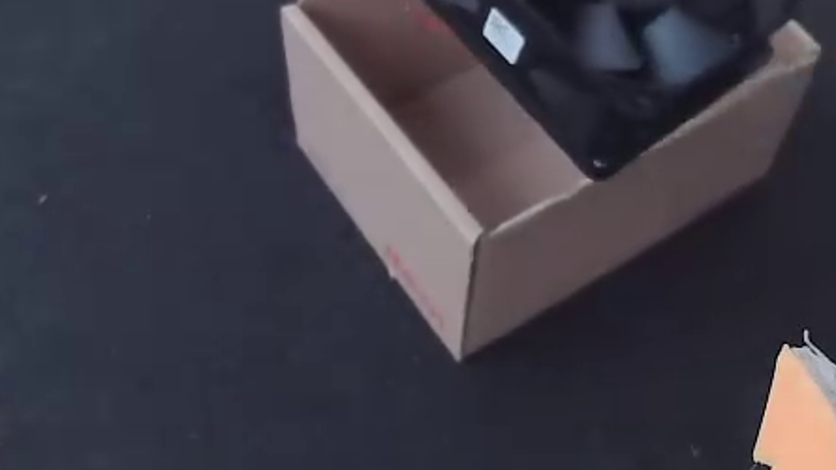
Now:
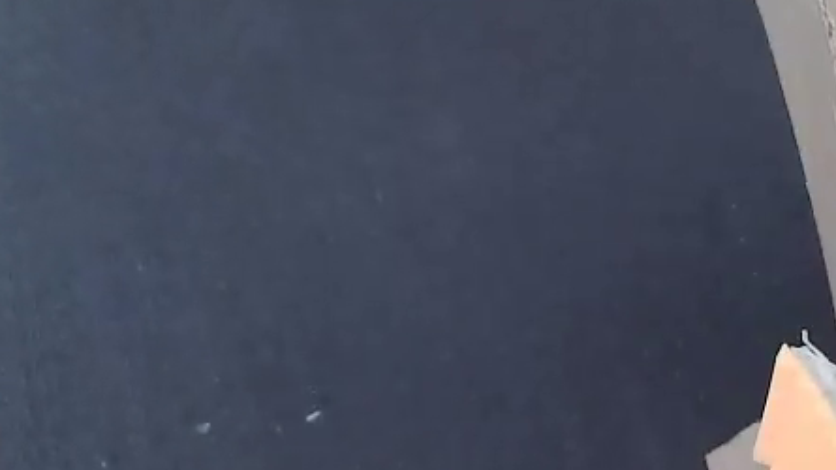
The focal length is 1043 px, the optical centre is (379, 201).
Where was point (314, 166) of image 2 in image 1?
[16, 77]
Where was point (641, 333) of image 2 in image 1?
[240, 97]
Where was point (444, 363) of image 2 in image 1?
[116, 151]
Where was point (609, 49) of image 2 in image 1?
out of view
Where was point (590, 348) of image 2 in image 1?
[208, 115]
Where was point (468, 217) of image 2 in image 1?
[114, 71]
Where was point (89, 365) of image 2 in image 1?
out of view
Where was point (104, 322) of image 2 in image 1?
out of view
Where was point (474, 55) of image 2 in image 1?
out of view
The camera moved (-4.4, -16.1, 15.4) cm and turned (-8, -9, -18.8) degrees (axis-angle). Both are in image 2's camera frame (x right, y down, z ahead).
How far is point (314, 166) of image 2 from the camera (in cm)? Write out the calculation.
Same point in image 1: (16, 77)
Lens distortion: too large to triangulate
Estimated depth ≈ 33.8 cm
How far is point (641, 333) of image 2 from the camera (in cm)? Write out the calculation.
Same point in image 1: (240, 97)
Lens distortion: too large to triangulate
Estimated depth ≈ 31.6 cm
